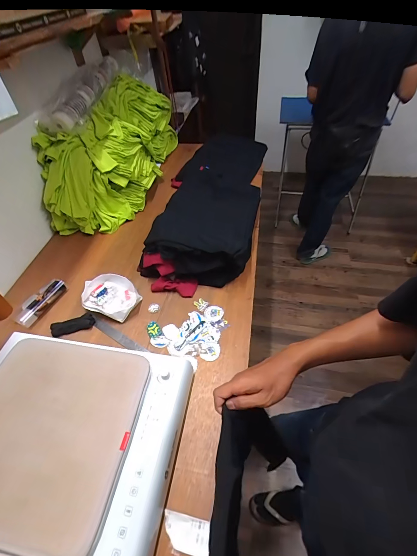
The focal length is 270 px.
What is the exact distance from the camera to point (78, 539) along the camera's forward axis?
48.2cm

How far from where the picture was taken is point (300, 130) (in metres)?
2.03

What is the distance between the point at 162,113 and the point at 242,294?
99.4 cm

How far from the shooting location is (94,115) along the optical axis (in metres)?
1.09

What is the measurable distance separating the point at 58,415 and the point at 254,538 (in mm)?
1029

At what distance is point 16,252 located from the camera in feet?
3.51

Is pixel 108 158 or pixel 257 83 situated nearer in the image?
pixel 108 158

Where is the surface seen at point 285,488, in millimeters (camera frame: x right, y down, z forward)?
(335, 918, 1174)

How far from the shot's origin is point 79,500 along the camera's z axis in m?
0.52

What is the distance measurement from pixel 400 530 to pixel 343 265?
2.03 m

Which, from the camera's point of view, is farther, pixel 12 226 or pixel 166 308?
pixel 12 226

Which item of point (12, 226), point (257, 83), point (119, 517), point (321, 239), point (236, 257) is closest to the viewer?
point (119, 517)

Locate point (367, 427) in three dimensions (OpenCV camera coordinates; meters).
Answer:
(0.207, 0.194, 0.349)

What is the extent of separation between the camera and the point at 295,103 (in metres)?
1.86

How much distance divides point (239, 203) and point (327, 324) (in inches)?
41.21

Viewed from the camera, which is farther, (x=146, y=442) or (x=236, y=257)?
(x=236, y=257)

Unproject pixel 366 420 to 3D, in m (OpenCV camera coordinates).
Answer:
(0.208, 0.187, 0.353)

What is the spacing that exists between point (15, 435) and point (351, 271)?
2128mm

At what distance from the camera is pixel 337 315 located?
1744 millimetres

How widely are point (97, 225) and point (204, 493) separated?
3.338 ft

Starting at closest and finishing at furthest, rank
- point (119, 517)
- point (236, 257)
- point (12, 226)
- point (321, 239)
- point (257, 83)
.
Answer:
point (119, 517)
point (236, 257)
point (12, 226)
point (257, 83)
point (321, 239)

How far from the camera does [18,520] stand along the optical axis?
487 millimetres

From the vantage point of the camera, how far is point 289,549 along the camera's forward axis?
1080mm
